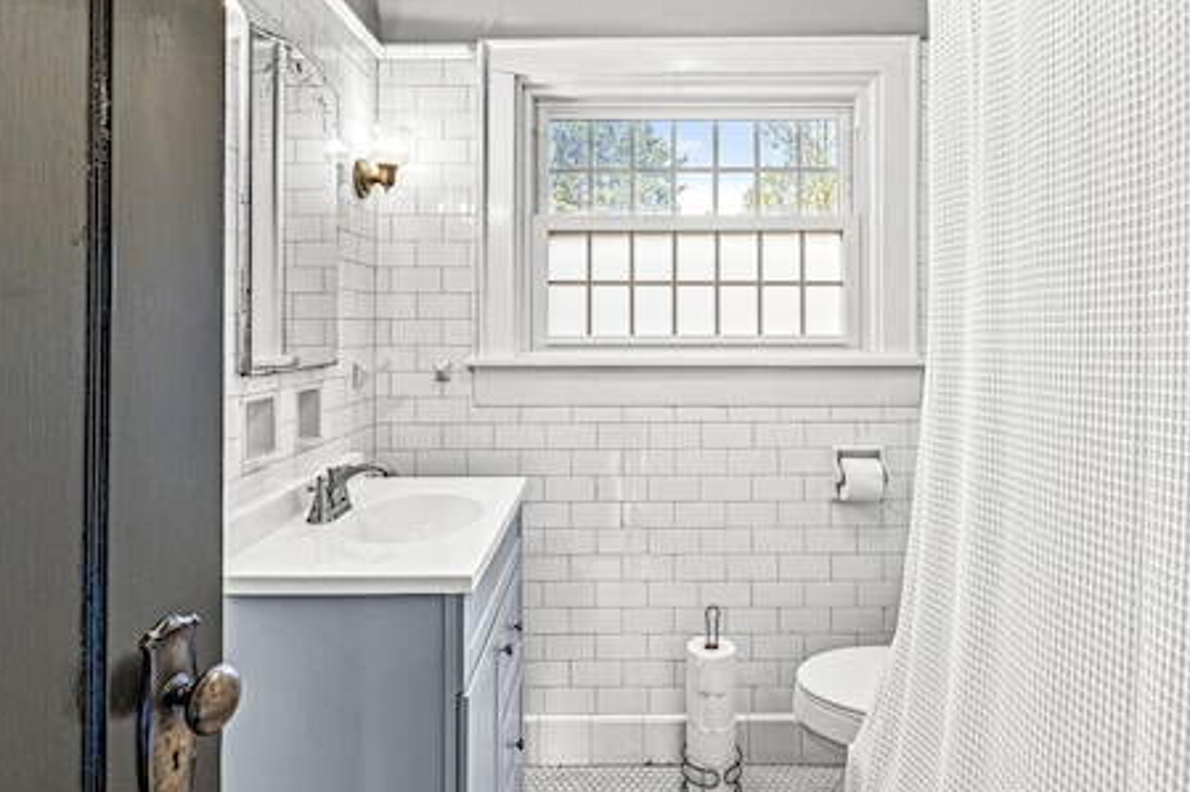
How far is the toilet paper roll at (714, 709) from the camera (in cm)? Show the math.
Edge pixels: (685, 711), (736, 711)
True size ≈ 14.0 cm
Apparent size = 736 - 685 = 51 px
Focal length ≈ 940 px
Distance = focal length · true size / apparent size = 940 · 14.0 / 51 = 258.0 cm
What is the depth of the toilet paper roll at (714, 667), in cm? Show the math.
Edge pixels: (704, 637), (704, 696)
True size ≈ 15.9 cm
Apparent size = 696 - 637 = 59 px
Distance = focal length · true size / apparent size = 940 · 15.9 / 59 = 253.3 cm
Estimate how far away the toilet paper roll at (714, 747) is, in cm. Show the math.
Edge pixels: (682, 747), (738, 747)
True size ≈ 15.1 cm
Apparent size = 738 - 682 = 56 px
Distance = focal length · true size / apparent size = 940 · 15.1 / 56 = 253.5 cm
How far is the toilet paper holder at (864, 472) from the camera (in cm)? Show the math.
Edge pixels: (861, 447), (861, 503)
True size ≈ 16.5 cm
Apparent size = 503 - 447 = 56 px
Distance = focal length · true size / apparent size = 940 · 16.5 / 56 = 277.0 cm
